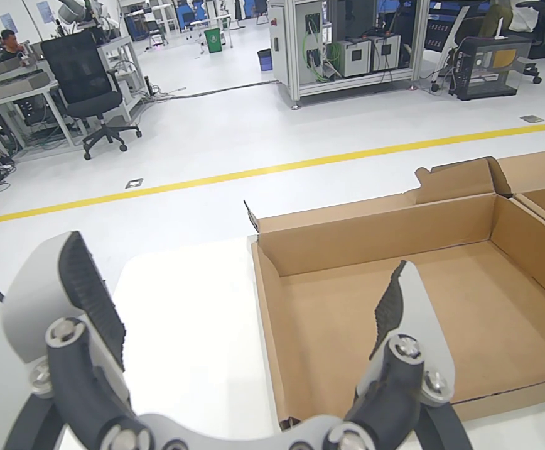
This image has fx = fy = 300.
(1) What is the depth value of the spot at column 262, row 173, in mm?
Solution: 2102
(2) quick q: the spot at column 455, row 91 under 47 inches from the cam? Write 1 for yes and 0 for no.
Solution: 0
